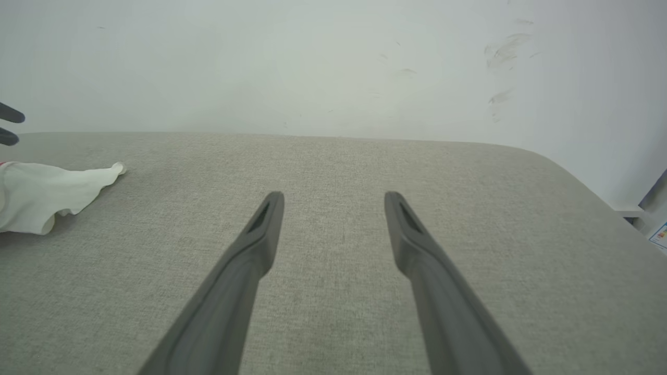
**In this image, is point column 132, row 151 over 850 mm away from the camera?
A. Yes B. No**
B

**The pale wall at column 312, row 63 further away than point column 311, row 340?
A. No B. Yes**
B

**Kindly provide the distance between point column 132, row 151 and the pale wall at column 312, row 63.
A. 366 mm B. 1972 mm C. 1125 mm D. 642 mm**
A

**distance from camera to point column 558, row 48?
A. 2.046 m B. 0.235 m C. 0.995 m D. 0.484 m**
D

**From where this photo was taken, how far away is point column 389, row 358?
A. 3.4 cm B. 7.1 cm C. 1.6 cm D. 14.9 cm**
D

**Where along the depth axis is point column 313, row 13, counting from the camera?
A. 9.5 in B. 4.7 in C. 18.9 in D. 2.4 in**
C

